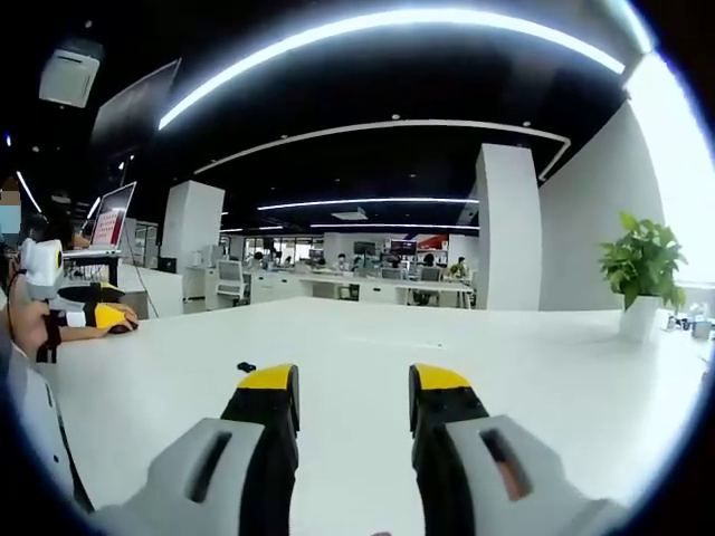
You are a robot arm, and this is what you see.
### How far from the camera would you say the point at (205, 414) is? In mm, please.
Approximately 191 mm.

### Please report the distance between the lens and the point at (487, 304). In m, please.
Approximately 2.493 m.

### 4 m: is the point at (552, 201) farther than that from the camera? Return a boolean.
False

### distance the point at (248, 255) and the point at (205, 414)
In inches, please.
Approximately 209.6 in.

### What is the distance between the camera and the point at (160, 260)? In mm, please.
Approximately 3840 mm.

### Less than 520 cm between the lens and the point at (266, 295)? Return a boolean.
True

